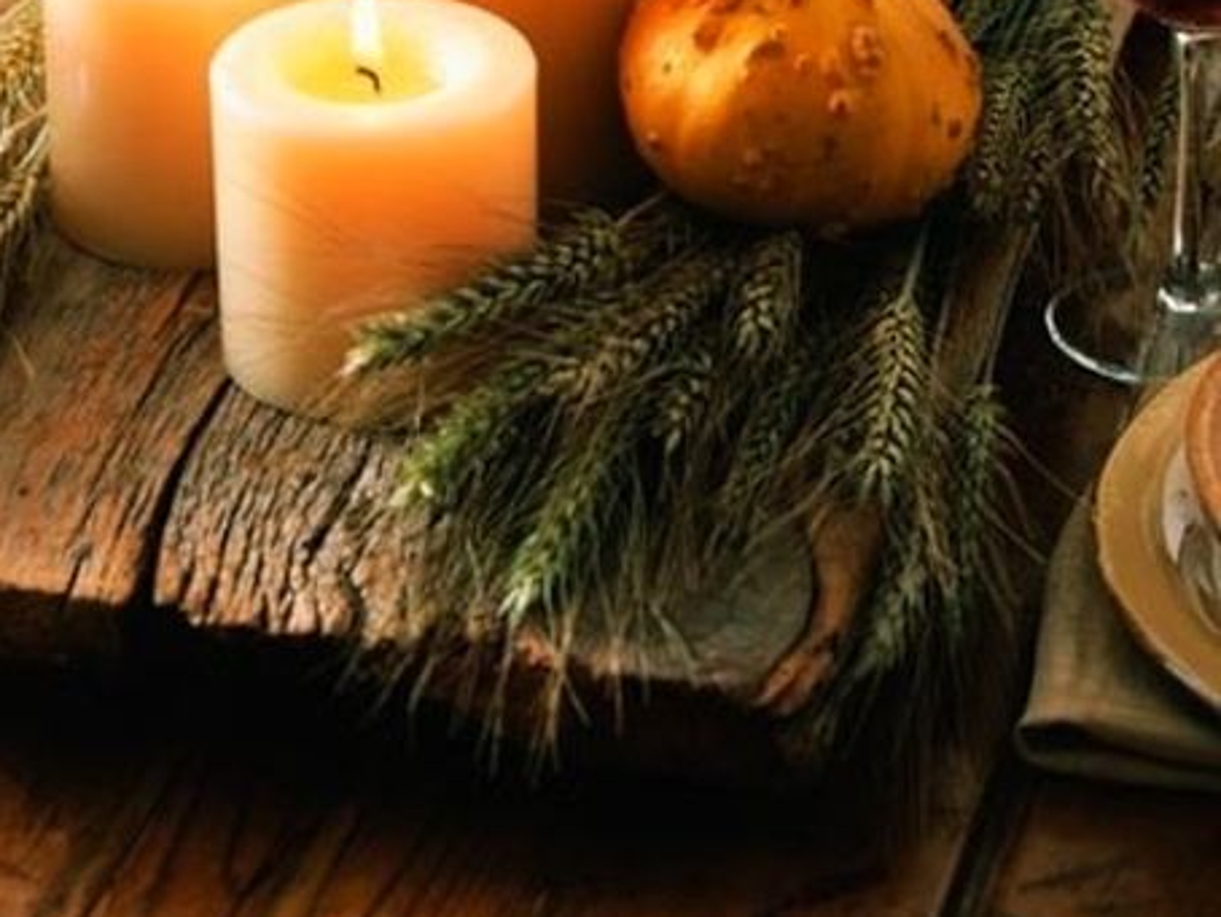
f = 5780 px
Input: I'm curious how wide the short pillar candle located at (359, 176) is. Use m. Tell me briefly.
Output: Probably around 0.08 meters.
